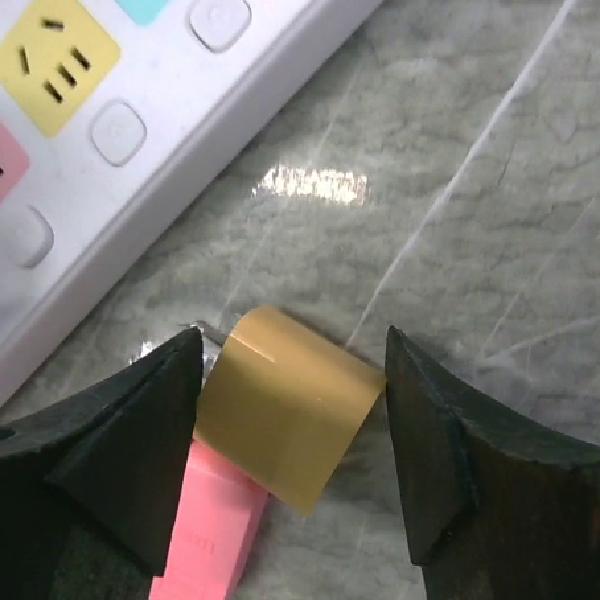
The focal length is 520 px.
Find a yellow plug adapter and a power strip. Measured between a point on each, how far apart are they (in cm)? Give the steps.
Yellow plug adapter: pixel (287, 401), depth ≈ 13.6 cm
Power strip: pixel (110, 85), depth ≈ 14.4 cm
Difference across the image ≈ 9.9 cm
Depth difference = 14.4 − 13.6 = 0.8 cm
Total distance = √(difference across the image² + depth difference²) = √(9.9² + 0.8²) = 9.9 cm
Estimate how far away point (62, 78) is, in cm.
14.8
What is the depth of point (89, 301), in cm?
16.7
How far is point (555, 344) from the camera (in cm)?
14.5
